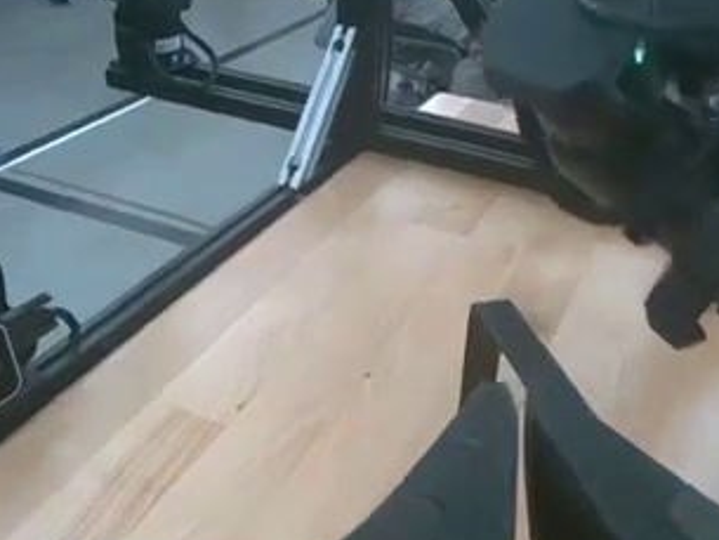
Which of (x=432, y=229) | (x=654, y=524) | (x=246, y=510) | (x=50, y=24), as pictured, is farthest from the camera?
(x=50, y=24)

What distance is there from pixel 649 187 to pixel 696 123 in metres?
0.03

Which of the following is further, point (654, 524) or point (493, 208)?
point (493, 208)

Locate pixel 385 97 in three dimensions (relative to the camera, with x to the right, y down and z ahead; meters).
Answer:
(0.026, -0.154, 0.694)

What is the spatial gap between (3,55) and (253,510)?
3.50m

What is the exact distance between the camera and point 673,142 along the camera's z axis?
30.6 cm

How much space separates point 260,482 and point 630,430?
20.0 centimetres

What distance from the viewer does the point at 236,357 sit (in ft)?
1.48

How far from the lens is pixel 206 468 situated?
14.87 inches

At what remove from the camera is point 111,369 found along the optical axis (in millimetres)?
440

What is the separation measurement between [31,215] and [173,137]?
0.64 metres

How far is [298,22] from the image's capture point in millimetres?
3599

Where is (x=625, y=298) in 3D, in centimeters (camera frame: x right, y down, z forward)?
(18.6, 1.9, 51.3)

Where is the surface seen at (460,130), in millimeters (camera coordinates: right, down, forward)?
(95, -128, 702)

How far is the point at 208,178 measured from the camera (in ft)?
8.34

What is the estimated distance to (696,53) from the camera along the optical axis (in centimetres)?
28.3

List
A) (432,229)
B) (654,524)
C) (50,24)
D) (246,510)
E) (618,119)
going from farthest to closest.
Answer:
(50,24) → (432,229) → (246,510) → (618,119) → (654,524)

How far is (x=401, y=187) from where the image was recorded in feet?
2.12

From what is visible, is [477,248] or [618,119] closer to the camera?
[618,119]

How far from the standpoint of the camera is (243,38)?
337.4cm

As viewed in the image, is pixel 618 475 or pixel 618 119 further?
pixel 618 119

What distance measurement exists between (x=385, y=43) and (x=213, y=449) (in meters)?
0.41
